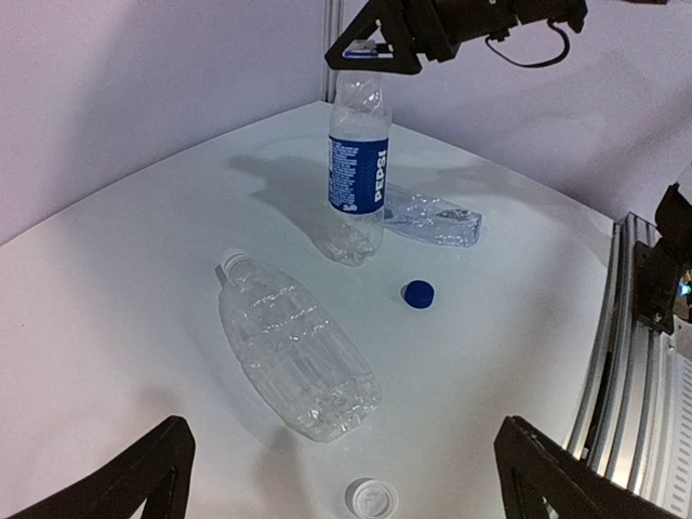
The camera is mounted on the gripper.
- For an observer opposite the camera and looking at it, does the blue cap seen at (418,294) appear to the right of the bottle seen at (298,359)?
A: no
B: yes
- A
- Does nudging the blue cap seen at (418,294) toward the left edge of the picture mean closing in on the bottle seen at (298,359) sideways?
A: yes
B: no
- A
